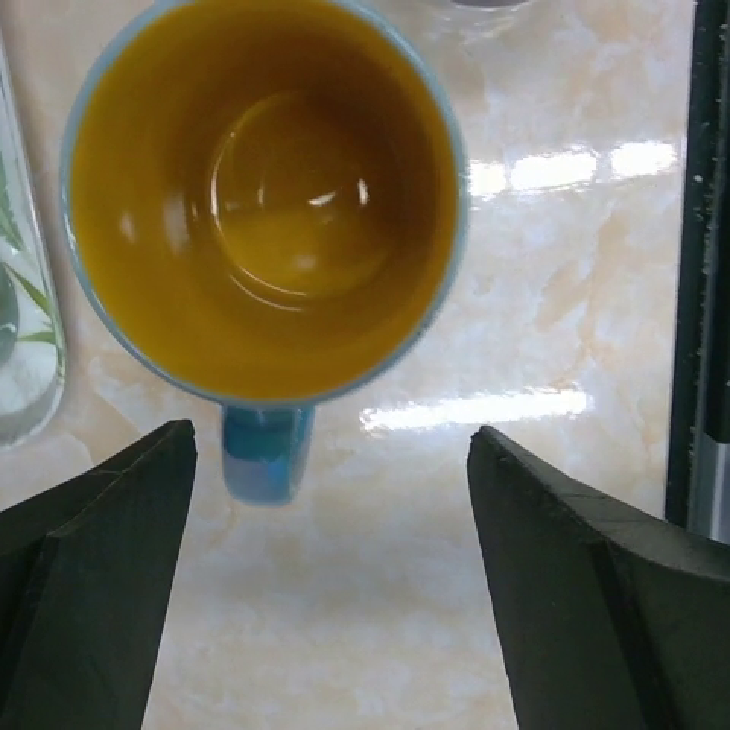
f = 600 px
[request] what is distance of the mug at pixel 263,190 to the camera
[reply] ~21.0 cm
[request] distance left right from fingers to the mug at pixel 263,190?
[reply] left: 2.3 cm
